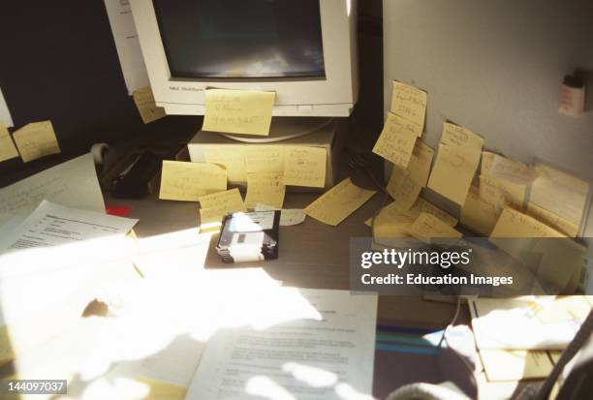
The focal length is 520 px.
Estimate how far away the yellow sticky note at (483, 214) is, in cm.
93.9
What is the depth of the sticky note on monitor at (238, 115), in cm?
109.8
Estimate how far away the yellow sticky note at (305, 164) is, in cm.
110.4
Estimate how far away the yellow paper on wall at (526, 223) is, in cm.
85.5
